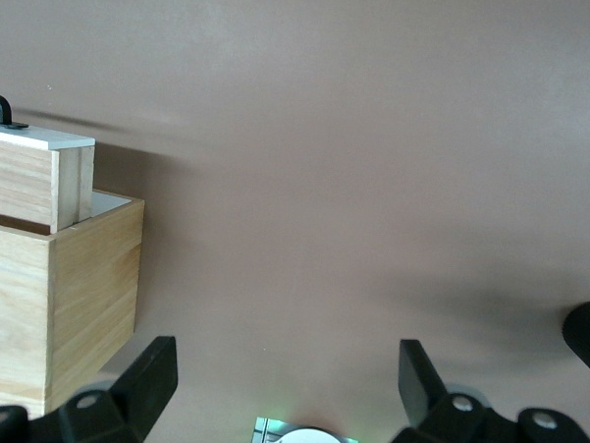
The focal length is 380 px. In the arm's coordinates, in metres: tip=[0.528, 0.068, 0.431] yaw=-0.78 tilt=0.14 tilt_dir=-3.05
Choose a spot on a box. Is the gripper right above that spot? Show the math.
Box: pixel (70, 296)
Spot straight below the gripper: (332, 185)
Error right in the picture ≈ -0.322 m
Error up in the picture ≈ -0.113 m
Picture right, in the arm's axes = (cos(yaw), sin(yaw)) = (cos(-0.78), sin(-0.78)) = (0.711, -0.703)
Picture up, in the arm's axes = (-sin(yaw), cos(yaw)) = (0.703, 0.711)
Move = error right × picture right + error up × picture up = -0.322 × (0.711, -0.703) + (-0.113) × (0.703, 0.711) = (-0.308, 0.146) m
New position = tip + move = (0.528, 0.068) + (-0.308, 0.146) = (0.220, 0.214) m
Distance to move = √((-0.308)² + 0.146²) = 0.341 m
Lined up (within 0.02 m)? 0.341 ≥ 0.02, so no
